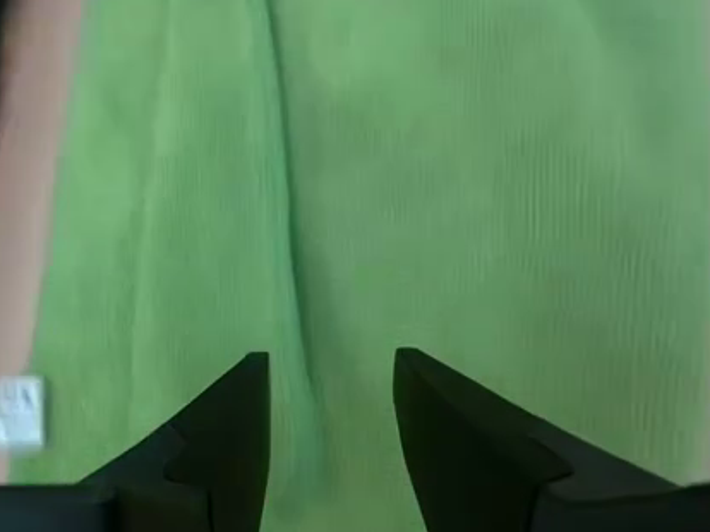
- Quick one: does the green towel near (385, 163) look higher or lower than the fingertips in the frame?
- Higher.
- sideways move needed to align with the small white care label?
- Left 10.1cm.
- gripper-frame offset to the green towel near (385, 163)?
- Right 2.0cm, then up 3.2cm, then forward 6.5cm.
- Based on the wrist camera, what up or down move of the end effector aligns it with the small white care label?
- Down 4.9cm.
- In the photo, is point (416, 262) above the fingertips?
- Yes.
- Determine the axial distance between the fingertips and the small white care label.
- 6.3cm.
